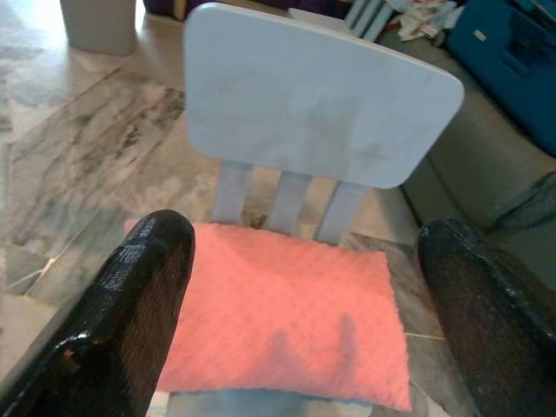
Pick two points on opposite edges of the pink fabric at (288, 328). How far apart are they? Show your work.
Physical span ≈ 20.8 cm
Endpoints: (284, 389), (296, 239)
Span in pixels = √((296 − 284)² + (389 − 239)²) = 150 px
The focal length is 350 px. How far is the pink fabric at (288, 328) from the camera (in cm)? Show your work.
Depth = focal length × physical span / span in pixels = 350 × 20.8 / 150 = 48.5 cm
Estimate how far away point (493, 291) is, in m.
0.069
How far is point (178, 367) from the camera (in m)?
0.400
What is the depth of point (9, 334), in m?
0.678
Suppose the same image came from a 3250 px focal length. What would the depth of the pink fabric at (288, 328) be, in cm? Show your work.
Depth = focal length × physical span / span in pixels = 3250 × 20.8 / 150 = 450.7 cm
